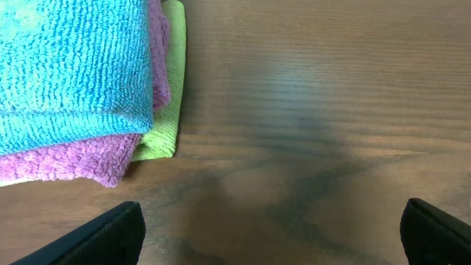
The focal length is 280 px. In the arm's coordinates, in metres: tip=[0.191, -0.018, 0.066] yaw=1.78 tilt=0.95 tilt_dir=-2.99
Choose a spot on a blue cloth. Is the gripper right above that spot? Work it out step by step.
Blue cloth: pixel (69, 70)
Where the gripper would land: (253, 235)
Gap right in the picture: about -0.075 m
Gap up in the picture: about 0.048 m
Picture right, in the arm's axes = (cos(yaw), sin(yaw)) = (cos(1.78), sin(1.78)) = (-0.208, 0.978)
Picture up, in the arm's axes = (-sin(yaw), cos(yaw)) = (-0.978, -0.208)
Move = gap right * picture right + gap up * picture up = -0.075 * (-0.208, 0.978) + 0.048 * (-0.978, -0.208) = (-0.031, -0.083) m
Target = tip + move = (0.191, -0.018) + (-0.031, -0.083) = (0.160, -0.101) m
Length of the move = sqrt((-0.031)^2 + (-0.083)^2) = 0.089 m
Lined up (within 0.02 m)? 0.089 >= 0.02, so no
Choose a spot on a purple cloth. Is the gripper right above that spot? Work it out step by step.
Purple cloth: pixel (94, 159)
Where the gripper would land: (253, 235)
Gap right in the picture: about -0.083 m
Gap up in the picture: about 0.031 m
Picture right, in the arm's axes = (cos(yaw), sin(yaw)) = (cos(1.78), sin(1.78)) = (-0.208, 0.978)
Picture up, in the arm's axes = (-sin(yaw), cos(yaw)) = (-0.978, -0.208)
Move = gap right * picture right + gap up * picture up = -0.083 * (-0.208, 0.978) + 0.031 * (-0.978, -0.208) = (-0.013, -0.088) m
Target = tip + move = (0.191, -0.018) + (-0.013, -0.088) = (0.178, -0.106) m
Length of the move = sqrt((-0.013)^2 + (-0.088)^2) = 0.089 m
Lined up (within 0.02 m)? 0.089 >= 0.02, so no
